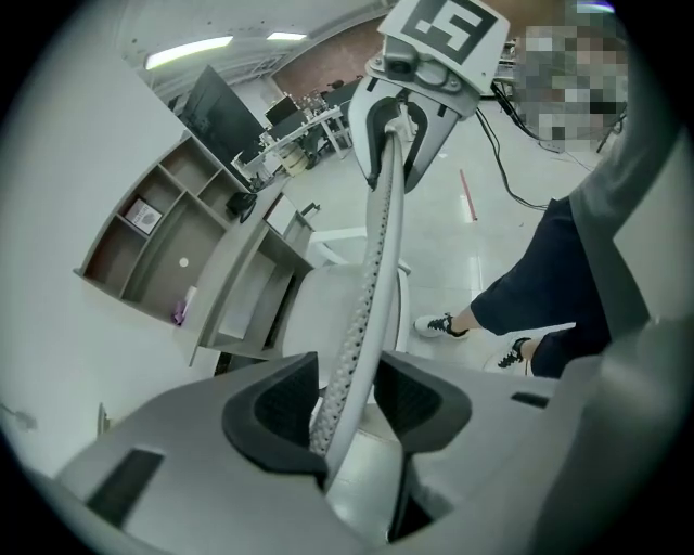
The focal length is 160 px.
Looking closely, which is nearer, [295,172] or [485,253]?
[485,253]

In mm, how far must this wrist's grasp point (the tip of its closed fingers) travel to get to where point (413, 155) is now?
188

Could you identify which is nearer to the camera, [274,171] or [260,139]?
[260,139]

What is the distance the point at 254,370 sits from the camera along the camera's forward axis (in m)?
0.064

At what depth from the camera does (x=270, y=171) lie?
342.8 cm

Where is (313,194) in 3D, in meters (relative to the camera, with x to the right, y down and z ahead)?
(-0.428, -1.144, 2.132)

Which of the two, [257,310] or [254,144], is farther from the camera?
[254,144]

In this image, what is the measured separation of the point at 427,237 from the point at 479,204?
1.740 feet

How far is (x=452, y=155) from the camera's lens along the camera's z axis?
135.6cm

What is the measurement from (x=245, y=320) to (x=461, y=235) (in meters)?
1.571

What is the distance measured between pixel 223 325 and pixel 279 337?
404 millimetres

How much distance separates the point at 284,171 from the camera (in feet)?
10.810

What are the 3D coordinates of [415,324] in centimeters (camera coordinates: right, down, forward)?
(37.8, 25.9, 80.6)

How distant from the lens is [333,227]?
1574mm

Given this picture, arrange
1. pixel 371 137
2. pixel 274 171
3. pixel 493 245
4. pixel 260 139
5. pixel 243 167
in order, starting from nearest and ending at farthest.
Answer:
1. pixel 371 137
2. pixel 493 245
3. pixel 260 139
4. pixel 243 167
5. pixel 274 171

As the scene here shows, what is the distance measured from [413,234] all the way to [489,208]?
633 millimetres

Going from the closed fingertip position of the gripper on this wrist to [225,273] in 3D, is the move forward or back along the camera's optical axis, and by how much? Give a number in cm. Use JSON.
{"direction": "forward", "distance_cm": 47.5}

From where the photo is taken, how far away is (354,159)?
2197 mm

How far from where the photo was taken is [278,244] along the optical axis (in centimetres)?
90.0

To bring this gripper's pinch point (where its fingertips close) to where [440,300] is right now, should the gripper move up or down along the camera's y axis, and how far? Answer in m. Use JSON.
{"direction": "down", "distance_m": 0.087}

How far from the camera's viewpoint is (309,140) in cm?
265.2

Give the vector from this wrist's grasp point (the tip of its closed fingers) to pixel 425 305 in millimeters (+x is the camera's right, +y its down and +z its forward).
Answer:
(456, 114, 760)

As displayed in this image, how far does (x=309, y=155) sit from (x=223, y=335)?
355.4 centimetres

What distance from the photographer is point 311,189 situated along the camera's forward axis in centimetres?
224.4

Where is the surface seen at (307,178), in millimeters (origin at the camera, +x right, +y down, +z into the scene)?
(-651, -1723, 2590)

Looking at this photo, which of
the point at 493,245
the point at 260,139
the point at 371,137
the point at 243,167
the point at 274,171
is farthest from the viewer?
the point at 274,171

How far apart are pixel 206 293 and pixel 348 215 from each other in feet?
4.429
